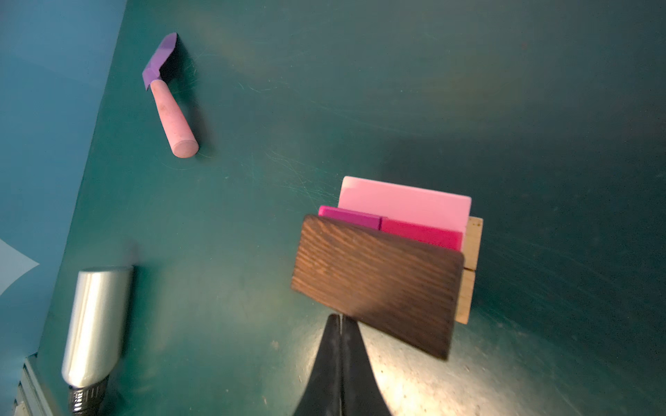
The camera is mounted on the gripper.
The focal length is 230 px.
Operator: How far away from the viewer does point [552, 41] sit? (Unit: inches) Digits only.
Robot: 5.0
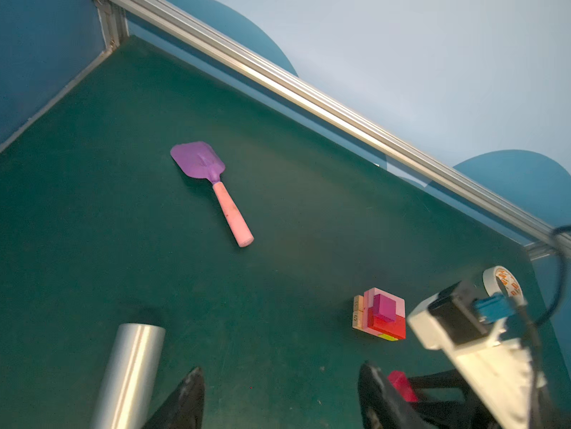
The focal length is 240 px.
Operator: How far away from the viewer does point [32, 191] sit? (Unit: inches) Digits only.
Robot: 11.7
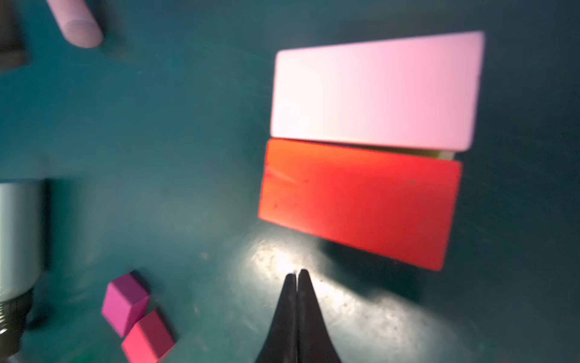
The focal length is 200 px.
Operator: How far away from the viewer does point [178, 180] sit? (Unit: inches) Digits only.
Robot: 6.1
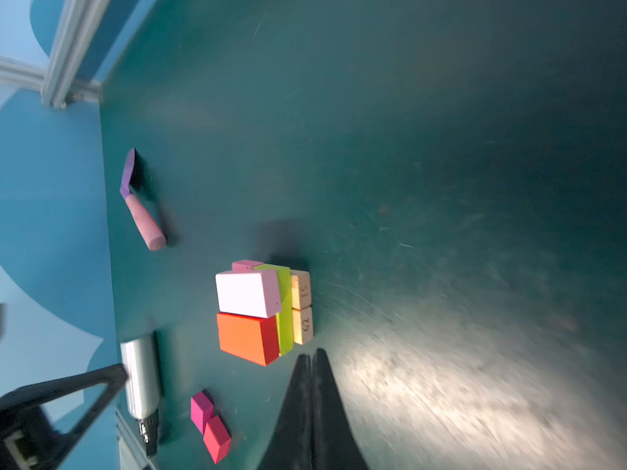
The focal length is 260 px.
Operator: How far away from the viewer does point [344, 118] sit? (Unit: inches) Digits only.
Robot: 7.1
